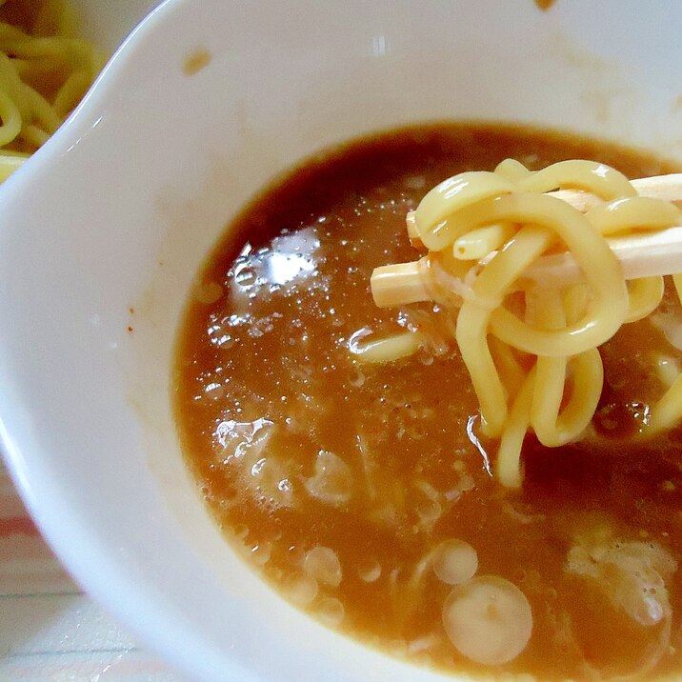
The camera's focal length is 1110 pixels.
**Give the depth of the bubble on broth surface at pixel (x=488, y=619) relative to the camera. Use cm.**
16.9

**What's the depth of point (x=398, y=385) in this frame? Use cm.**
19.4

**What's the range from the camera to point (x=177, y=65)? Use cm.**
19.1

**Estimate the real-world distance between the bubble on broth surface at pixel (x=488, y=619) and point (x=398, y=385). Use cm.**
4.4

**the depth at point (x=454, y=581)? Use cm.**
17.3

